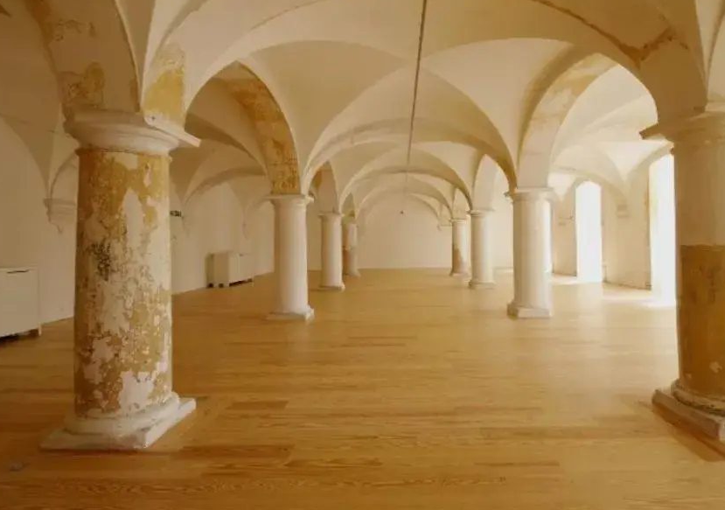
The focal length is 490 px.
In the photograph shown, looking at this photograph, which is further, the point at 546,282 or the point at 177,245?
the point at 177,245

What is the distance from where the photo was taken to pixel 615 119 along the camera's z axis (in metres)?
8.94

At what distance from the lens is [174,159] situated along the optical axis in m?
12.9

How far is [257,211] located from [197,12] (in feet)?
56.6

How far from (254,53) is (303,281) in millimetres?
3855

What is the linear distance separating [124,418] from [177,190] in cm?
1086

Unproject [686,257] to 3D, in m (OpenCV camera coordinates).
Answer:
(2.35, 0.02, 3.32)

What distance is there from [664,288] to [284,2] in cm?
1168

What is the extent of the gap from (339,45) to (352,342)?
3823mm

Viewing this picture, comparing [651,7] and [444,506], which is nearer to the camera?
[444,506]

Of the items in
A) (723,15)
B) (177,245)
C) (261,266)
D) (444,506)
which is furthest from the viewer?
(261,266)

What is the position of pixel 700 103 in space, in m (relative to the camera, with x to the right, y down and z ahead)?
(2.31, -1.04, 3.08)

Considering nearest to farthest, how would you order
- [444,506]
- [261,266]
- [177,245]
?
[444,506]
[177,245]
[261,266]

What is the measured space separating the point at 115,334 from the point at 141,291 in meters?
0.31

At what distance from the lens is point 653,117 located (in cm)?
913

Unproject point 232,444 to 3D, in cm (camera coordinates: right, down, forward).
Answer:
(-82, 121, 329)

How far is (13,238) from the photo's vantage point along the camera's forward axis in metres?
8.30

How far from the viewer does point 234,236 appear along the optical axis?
59.4ft

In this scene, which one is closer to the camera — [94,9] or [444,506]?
[444,506]

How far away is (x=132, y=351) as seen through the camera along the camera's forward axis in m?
3.38

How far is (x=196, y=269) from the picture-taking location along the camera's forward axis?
49.0 feet

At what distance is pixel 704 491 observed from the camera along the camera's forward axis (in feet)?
7.99

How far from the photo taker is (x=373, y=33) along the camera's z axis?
545 centimetres
